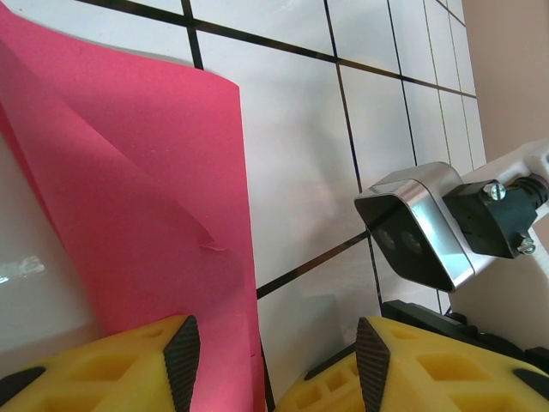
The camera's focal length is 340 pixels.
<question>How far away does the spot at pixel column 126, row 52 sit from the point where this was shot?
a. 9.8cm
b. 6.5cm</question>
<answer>a. 9.8cm</answer>
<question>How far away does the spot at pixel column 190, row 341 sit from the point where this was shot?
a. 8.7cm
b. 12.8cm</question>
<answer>a. 8.7cm</answer>
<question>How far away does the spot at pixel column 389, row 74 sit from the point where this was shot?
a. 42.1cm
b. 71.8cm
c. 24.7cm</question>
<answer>c. 24.7cm</answer>
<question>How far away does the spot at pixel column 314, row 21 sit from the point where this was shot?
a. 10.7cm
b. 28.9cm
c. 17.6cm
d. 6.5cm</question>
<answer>c. 17.6cm</answer>
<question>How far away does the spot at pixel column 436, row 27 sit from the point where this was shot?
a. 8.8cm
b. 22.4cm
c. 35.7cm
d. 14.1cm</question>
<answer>c. 35.7cm</answer>
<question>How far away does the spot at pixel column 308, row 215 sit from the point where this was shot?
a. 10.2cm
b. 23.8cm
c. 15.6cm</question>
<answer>c. 15.6cm</answer>
